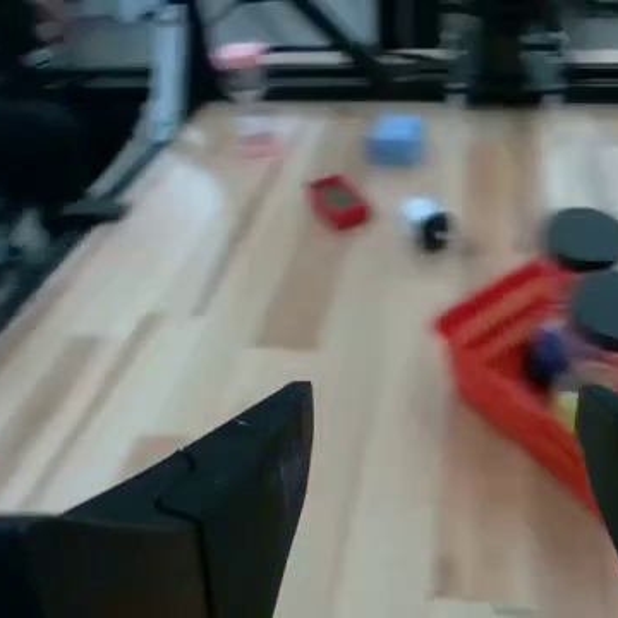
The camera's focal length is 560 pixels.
Is the blue block seen at [395, 139]'s width under 0.069 meters?
(a) No
(b) Yes
(b)
Please identify which of the red basket seen at [486, 327] and the blue block seen at [395, 139] is nearest the camera.
(a) the blue block
(b) the red basket
(b)
